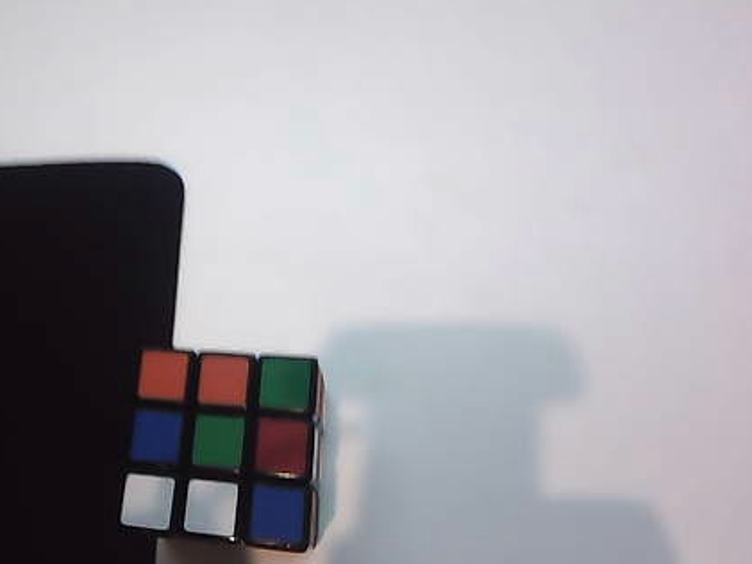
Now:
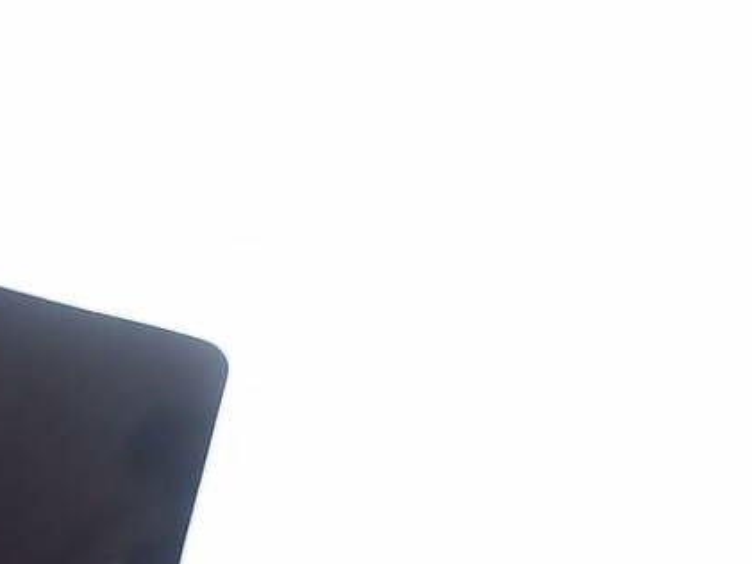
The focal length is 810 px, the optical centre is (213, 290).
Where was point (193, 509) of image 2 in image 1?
hidden
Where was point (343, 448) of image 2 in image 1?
[346, 247]
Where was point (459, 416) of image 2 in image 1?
[491, 170]
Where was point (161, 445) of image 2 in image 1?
[122, 297]
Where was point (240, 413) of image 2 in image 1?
[209, 238]
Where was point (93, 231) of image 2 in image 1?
[1, 78]
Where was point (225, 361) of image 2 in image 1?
[180, 182]
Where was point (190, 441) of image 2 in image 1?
[154, 285]
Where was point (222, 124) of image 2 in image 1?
out of view
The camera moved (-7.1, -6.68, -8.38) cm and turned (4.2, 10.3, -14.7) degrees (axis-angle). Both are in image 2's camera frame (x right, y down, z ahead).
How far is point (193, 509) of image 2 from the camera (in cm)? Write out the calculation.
Same point in image 1: hidden, so can't triangulate
Estimated depth ≈ 39.0 cm
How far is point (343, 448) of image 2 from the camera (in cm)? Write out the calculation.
Same point in image 1: (346, 247)
Lens distortion: small
Without the rotation = (346, 247) rotated by (-4.2, -10.3, 14.7) degrees = (200, 322)
Shift in x = 200 - 343 = -143 px
Pixels from centre = 200 - 213 = -13 px
Depth = (focal length · move right - pixels from centre · move ahead) / shift = (810 · (-7.1) - (-13) · (-8.38)) / (-143) = (-5751 - 108.94) / (-143) = -5859.94 / (-143) = 41.0 cm
